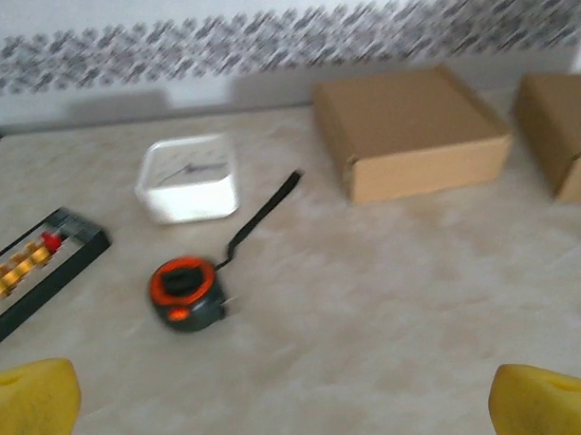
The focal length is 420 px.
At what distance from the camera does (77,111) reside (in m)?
0.554

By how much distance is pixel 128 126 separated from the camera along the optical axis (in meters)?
0.527

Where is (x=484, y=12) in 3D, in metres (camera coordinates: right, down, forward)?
(0.232, -0.245, 0.507)

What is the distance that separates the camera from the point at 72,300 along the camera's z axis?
0.335 meters

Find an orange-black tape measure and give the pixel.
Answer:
[186,291]

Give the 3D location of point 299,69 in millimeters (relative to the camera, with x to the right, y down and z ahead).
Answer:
(11, -189, 538)

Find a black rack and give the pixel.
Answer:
(15,282)

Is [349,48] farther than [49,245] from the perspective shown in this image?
Yes

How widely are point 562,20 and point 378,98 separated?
0.916 feet

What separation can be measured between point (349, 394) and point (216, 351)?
0.098m

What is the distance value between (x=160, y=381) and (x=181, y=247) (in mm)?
125

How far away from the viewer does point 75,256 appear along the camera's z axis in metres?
0.350

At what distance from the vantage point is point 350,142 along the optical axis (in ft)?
1.269

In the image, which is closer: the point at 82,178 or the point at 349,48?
the point at 82,178

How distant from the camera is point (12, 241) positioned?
38.9cm

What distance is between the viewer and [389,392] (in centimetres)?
26.8

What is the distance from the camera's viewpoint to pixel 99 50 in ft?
1.658

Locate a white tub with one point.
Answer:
(187, 176)
